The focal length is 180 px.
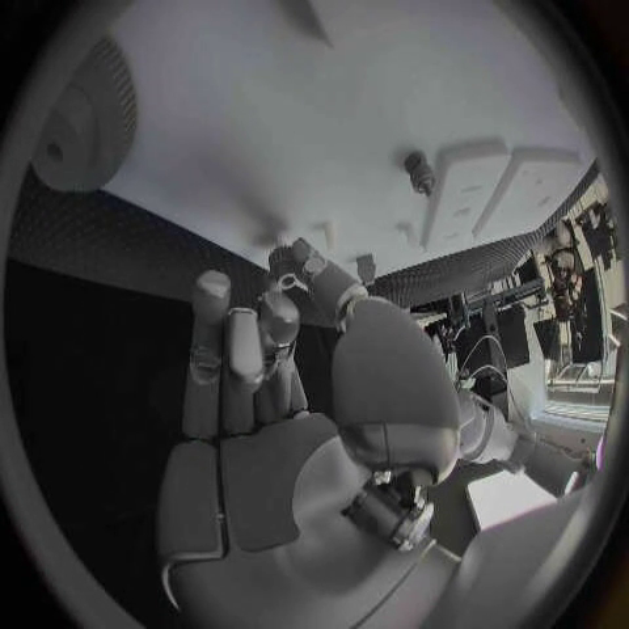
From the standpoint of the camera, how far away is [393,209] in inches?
4.53

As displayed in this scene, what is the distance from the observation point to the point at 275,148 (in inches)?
2.68

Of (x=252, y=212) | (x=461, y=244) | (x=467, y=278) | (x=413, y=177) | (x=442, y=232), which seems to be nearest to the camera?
(x=413, y=177)

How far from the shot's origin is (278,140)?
65mm

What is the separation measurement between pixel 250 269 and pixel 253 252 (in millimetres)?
35

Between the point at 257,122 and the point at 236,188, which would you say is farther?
the point at 236,188

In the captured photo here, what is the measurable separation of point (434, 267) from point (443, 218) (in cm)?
16.7

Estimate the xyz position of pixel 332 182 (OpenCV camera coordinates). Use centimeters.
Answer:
(1.3, -6.1, 9.2)

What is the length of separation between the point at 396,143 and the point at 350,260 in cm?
12.1

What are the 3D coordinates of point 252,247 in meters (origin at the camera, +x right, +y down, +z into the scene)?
(-0.047, -0.045, 0.139)

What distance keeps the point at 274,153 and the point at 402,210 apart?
100 millimetres

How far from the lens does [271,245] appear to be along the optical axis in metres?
0.14

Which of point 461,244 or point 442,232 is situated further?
point 461,244

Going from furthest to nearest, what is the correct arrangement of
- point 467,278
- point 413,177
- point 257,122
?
point 467,278, point 413,177, point 257,122

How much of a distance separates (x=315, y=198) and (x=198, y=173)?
0.225 ft

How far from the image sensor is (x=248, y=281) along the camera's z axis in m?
0.20

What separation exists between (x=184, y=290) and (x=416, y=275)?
1.167 ft

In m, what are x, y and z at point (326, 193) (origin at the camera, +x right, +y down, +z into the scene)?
(0.011, -0.059, 0.099)

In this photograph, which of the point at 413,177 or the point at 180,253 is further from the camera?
the point at 180,253

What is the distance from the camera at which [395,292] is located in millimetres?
361

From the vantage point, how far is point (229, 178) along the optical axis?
7.7cm

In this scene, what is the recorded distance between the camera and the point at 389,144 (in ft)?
0.23

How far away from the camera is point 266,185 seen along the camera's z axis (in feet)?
0.28
